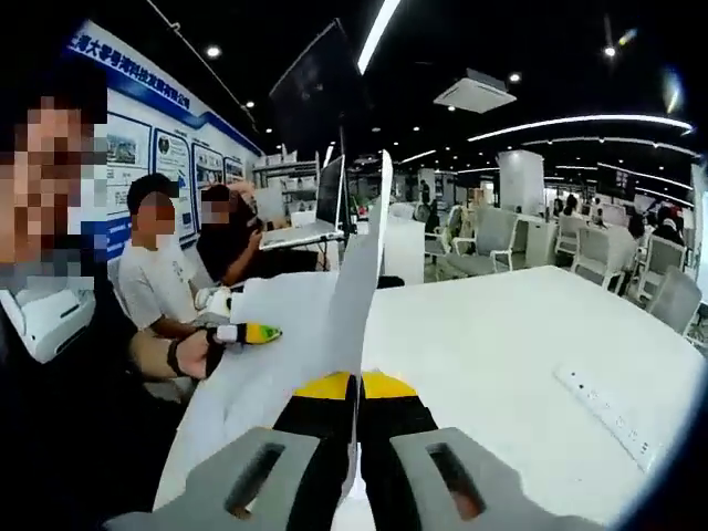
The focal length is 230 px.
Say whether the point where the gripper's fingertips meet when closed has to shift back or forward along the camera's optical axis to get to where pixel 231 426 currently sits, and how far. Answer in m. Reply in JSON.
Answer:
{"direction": "forward", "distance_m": 0.097}

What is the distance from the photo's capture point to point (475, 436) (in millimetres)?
199

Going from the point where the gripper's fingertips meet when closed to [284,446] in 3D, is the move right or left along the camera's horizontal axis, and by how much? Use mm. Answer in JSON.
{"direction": "left", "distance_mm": 34}

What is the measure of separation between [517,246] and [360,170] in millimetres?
3852

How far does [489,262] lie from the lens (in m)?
2.039

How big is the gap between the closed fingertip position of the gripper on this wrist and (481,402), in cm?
24.1

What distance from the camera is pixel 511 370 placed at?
0.959 feet

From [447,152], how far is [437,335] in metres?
5.873

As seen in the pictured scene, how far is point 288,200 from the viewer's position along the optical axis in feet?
15.562

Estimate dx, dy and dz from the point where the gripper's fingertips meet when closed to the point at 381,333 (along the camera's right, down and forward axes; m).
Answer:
(0.041, 0.072, 0.320)

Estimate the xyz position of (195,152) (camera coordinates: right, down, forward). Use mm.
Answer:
(-1909, -1405, 2058)

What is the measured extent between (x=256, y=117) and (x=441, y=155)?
14.139 ft

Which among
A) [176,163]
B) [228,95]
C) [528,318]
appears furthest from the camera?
[228,95]

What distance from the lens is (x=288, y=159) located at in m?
4.385

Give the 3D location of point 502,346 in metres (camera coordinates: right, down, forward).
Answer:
(0.275, 0.144, 0.352)

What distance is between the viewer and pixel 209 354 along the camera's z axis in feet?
1.023

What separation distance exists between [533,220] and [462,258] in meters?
1.644

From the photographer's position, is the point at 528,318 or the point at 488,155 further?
the point at 488,155

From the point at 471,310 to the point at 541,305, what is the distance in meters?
0.216

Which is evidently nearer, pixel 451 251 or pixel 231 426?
pixel 231 426

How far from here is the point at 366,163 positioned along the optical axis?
518.1 cm

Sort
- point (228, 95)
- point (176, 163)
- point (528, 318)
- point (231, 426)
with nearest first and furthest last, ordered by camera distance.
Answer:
point (231, 426) < point (528, 318) < point (176, 163) < point (228, 95)

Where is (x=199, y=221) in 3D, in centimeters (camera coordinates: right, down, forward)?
(-185.8, -56.9, 232.2)

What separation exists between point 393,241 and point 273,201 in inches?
131.86

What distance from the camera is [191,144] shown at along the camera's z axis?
194.1cm

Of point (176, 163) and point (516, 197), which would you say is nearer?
point (176, 163)

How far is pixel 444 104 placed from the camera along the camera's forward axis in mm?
2690
